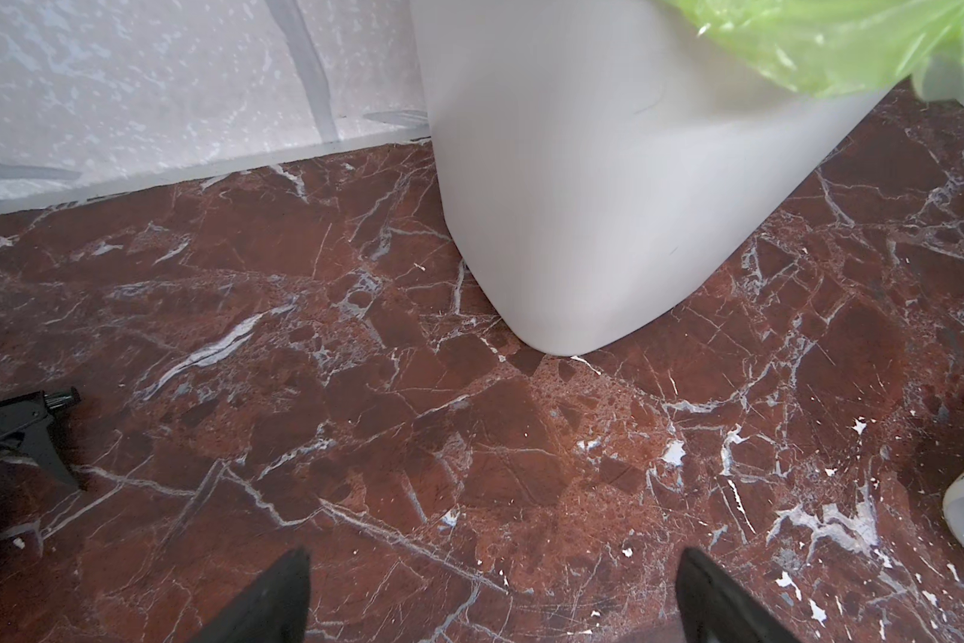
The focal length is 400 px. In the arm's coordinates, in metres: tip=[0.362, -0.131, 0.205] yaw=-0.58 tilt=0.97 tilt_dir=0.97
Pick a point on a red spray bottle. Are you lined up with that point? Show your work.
Red spray bottle: pixel (22, 421)
Going straight down, the gripper lands at: (480, 581)
Offset right in the picture: about -0.313 m
Offset up in the picture: about 0.090 m
Picture right, in the arm's axes = (cos(yaw), sin(yaw)) = (cos(-0.58), sin(-0.58)) = (0.836, -0.548)
Picture up, in the arm's axes = (-sin(yaw), cos(yaw)) = (0.548, 0.836)
Move = offset right * picture right + offset up * picture up = -0.313 * (0.836, -0.548) + 0.090 * (0.548, 0.836) = (-0.212, 0.247) m
New position = tip + move = (0.362, -0.131) + (-0.212, 0.247) = (0.150, 0.116) m
Length of the move = sqrt((-0.212)^2 + 0.247^2) = 0.326 m
Lined up (within 0.02 m)? 0.326 >= 0.02, so no
